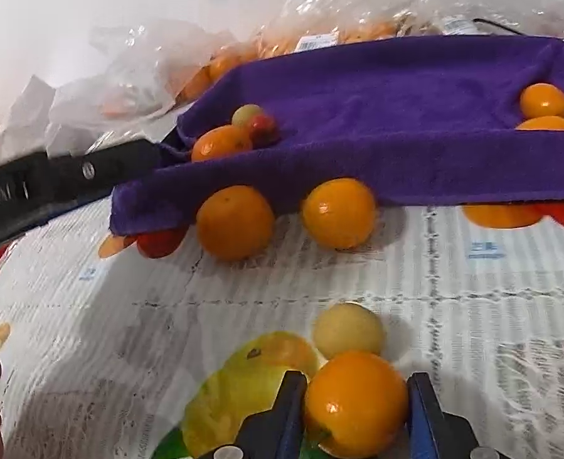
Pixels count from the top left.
Question: Which is at less depth: the orange at [356, 403] or the purple towel at [412, 110]?
Answer: The orange

Question: Which is at less depth: the pale yellow fruit at [349, 329] or pixel [46, 346]?
Answer: The pale yellow fruit at [349, 329]

Question: Which is at less depth: pixel [289, 402] or pixel [220, 178]?
Answer: Pixel [289, 402]

Question: Which is at less depth: pixel [182, 39] or pixel [132, 215]?
Answer: Pixel [132, 215]

Question: Which is at less depth: pixel [255, 46] or pixel [263, 380]?
Answer: Pixel [263, 380]

